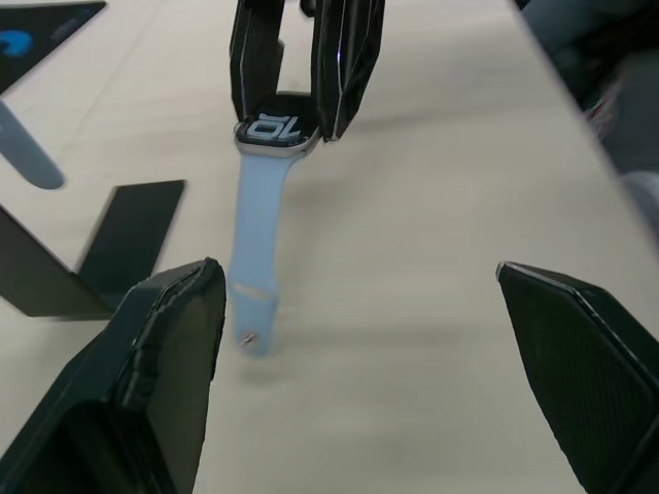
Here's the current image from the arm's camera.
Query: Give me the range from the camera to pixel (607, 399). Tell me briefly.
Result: Roughly 65 mm from the viewpoint.
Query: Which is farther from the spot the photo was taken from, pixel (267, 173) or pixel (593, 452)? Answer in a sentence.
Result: The farther one is pixel (267, 173).
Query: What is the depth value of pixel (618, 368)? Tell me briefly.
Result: Approximately 62 mm.
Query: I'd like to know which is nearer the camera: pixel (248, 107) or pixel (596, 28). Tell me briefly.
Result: Pixel (248, 107).
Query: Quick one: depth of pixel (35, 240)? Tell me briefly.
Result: 162 mm.
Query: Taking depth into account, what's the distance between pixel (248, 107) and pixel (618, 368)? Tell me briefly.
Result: Around 157 mm.
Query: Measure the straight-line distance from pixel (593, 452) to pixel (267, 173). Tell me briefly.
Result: Estimated: 131 mm.
